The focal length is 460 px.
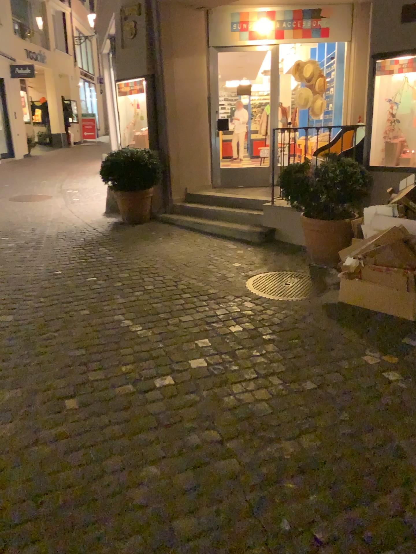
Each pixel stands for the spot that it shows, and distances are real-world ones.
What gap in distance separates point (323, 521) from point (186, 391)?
1.00 meters

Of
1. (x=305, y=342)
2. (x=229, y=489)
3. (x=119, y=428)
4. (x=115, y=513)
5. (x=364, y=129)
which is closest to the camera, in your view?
(x=115, y=513)

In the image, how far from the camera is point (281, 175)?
4.39 meters

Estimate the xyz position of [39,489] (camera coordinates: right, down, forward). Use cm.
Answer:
(-66, 86, 180)

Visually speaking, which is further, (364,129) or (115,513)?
(364,129)

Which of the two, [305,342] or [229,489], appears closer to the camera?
[229,489]

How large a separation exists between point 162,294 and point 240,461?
201 cm

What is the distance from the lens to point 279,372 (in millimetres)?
2648

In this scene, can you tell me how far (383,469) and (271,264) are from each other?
2816 mm

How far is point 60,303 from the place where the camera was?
3.63 meters

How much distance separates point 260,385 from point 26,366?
1383mm

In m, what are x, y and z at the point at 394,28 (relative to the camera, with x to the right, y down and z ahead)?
(1.60, -2.07, 3.92)

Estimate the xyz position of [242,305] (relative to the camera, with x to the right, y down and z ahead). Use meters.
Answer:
(0.28, 0.27, 3.59)

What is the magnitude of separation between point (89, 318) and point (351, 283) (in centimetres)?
200

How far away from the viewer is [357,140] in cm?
459

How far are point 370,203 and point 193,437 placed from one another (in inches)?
123

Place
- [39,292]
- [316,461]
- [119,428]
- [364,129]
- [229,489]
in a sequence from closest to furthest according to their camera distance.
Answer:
1. [229,489]
2. [316,461]
3. [119,428]
4. [39,292]
5. [364,129]

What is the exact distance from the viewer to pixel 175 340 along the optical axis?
3035 mm

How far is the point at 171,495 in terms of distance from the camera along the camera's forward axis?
5.83 feet

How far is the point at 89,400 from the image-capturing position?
7.84 feet

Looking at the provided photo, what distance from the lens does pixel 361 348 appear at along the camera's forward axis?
9.58ft

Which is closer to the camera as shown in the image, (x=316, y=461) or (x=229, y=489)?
(x=229, y=489)

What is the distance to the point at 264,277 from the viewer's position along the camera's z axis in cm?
420
